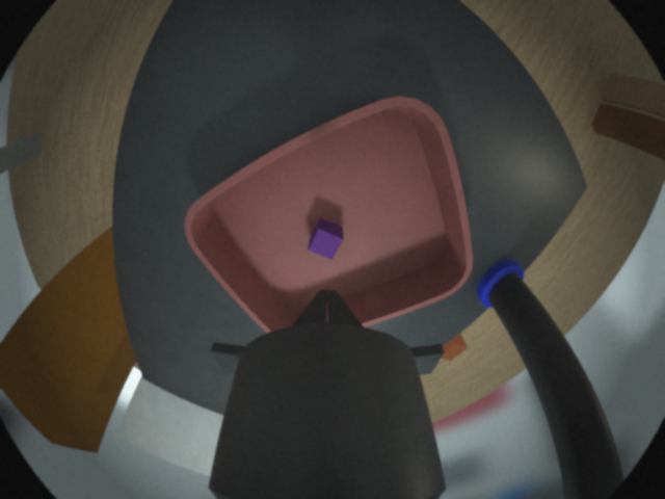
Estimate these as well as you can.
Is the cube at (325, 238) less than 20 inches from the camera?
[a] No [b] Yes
[b] Yes
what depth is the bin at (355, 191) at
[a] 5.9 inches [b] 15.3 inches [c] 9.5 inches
[c] 9.5 inches
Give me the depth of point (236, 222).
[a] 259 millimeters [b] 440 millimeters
[a] 259 millimeters
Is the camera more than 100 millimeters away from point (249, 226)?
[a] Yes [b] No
[a] Yes
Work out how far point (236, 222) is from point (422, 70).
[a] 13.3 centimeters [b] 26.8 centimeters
[b] 26.8 centimeters
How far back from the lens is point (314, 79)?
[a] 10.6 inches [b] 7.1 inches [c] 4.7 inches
[b] 7.1 inches
